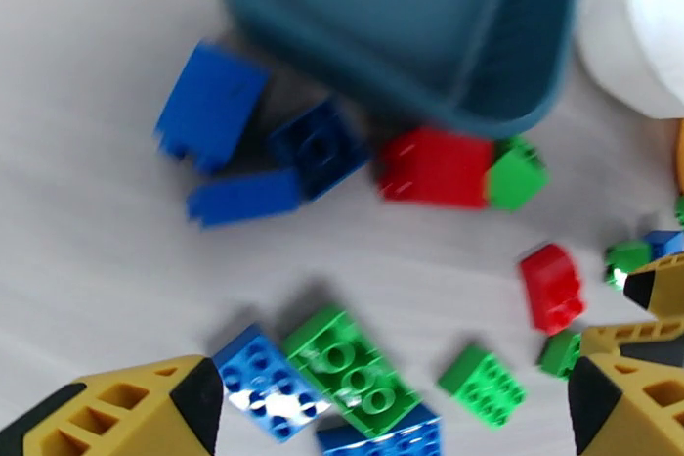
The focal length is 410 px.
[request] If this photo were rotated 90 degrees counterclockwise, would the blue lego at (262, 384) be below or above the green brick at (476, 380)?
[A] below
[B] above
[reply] A
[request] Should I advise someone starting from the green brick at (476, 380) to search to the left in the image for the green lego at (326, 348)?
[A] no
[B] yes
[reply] B
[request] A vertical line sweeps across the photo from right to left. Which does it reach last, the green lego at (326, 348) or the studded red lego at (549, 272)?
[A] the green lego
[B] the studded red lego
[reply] A
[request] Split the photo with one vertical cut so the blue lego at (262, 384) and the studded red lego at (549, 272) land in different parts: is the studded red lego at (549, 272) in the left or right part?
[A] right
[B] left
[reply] A
